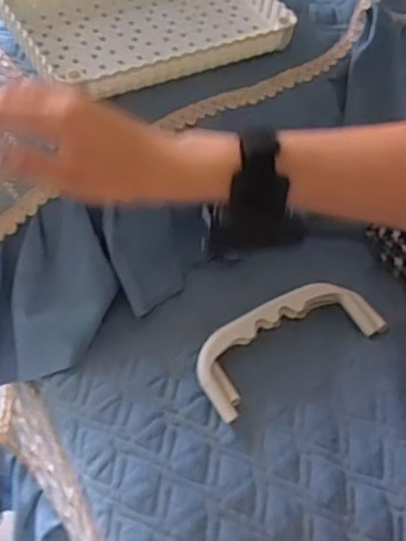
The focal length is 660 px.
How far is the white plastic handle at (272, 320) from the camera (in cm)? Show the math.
Edge pixels: (203, 393), (362, 296)
True size: about 17.8 cm
Size in pixels = sqrt((362 - 203)^2 + (393 - 296)^2) = 186 px
Distance from the camera = focal length * true size / size in pixels = 660 * 17.8 / 186 = 63.2 cm
